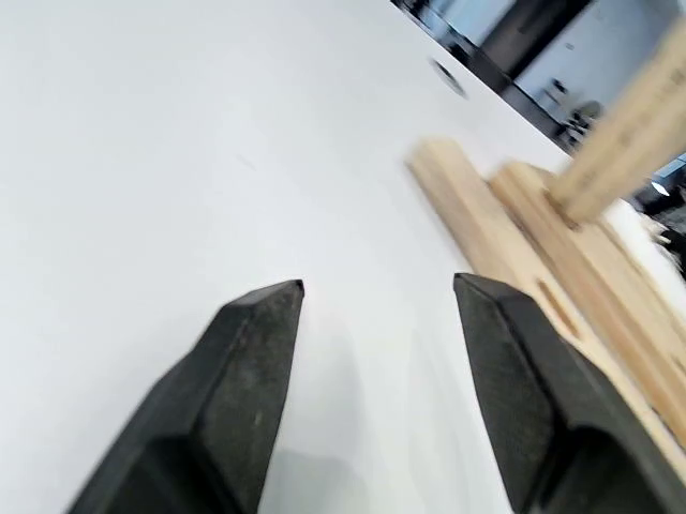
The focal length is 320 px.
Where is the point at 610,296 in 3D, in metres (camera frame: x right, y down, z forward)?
(0.179, 0.016, 0.231)

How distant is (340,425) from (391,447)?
0.020 m

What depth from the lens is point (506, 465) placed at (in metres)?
0.068

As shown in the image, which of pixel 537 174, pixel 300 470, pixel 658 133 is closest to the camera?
pixel 300 470

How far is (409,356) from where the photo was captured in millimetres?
126

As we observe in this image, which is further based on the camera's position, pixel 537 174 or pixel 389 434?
pixel 537 174

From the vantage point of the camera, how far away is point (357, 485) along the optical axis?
0.303ft

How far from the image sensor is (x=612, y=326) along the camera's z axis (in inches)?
9.09

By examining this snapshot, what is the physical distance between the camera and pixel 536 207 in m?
0.250

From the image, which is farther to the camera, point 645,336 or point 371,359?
point 645,336

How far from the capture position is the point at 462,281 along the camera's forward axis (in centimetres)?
9.0

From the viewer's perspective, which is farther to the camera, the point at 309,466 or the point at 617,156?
the point at 617,156

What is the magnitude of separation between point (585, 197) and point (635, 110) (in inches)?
2.38

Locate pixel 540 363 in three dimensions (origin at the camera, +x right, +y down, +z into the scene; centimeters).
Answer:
(3.2, 1.6, 5.6)

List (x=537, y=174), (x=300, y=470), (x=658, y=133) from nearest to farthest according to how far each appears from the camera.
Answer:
(x=300, y=470), (x=658, y=133), (x=537, y=174)

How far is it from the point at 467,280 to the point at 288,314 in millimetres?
50

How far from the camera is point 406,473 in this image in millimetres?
103

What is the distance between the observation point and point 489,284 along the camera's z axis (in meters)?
0.083

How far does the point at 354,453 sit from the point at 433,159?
0.176 meters

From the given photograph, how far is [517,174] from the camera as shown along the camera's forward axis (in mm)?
260

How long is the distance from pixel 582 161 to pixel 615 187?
0.029m

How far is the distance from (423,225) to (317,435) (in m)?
0.138

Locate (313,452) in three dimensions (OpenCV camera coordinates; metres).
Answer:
(-0.012, 0.050, 0.090)
